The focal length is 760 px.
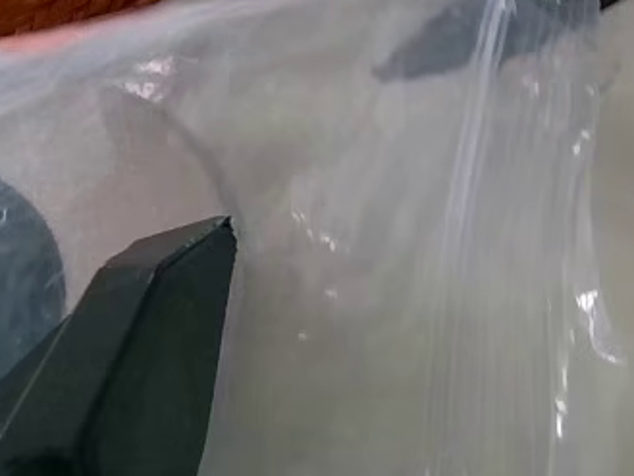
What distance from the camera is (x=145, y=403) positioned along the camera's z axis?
0.240ft

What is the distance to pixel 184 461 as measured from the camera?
82 mm

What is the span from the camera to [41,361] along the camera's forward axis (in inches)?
2.76

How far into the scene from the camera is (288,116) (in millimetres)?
214

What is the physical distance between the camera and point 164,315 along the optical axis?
0.08 m

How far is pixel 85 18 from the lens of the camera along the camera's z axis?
30.6 centimetres

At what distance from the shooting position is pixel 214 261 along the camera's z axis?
0.309 feet

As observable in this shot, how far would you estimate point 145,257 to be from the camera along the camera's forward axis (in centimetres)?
8.3

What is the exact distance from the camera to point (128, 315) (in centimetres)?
7.3
